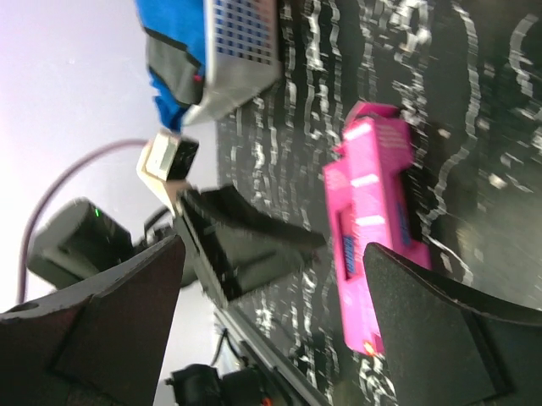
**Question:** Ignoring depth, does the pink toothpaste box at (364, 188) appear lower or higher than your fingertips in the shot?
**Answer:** higher

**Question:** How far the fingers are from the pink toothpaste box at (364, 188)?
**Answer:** 12.2 centimeters

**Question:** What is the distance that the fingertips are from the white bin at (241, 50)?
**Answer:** 31.6 centimeters

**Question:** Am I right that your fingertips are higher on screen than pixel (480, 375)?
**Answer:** yes

